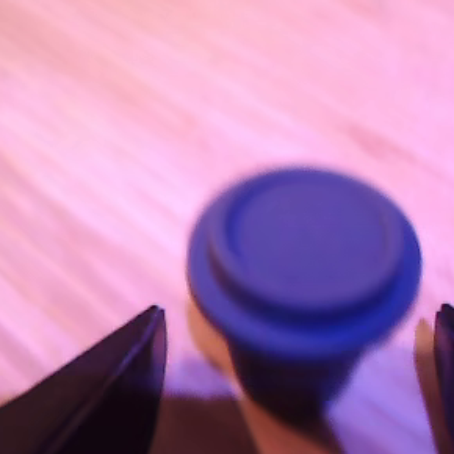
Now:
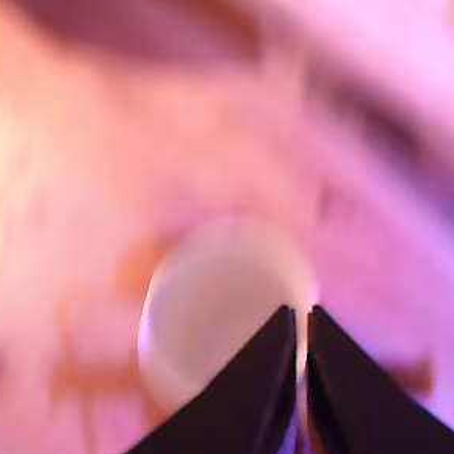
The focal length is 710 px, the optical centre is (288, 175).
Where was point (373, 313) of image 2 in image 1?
out of view
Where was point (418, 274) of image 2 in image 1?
out of view
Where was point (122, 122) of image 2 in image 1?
out of view
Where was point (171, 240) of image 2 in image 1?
out of view
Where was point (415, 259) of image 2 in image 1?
out of view
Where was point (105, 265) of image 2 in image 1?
out of view
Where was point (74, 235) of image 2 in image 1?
out of view
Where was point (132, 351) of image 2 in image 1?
out of view
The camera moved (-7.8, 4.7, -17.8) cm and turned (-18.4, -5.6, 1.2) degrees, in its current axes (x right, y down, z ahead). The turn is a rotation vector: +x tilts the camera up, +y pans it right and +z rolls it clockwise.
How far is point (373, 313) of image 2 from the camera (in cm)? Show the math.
Same point in image 1: out of view, so can't triangulate
Depth ~ 41.9 cm
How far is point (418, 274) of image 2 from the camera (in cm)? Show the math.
Same point in image 1: out of view, so can't triangulate
Depth ~ 42.7 cm
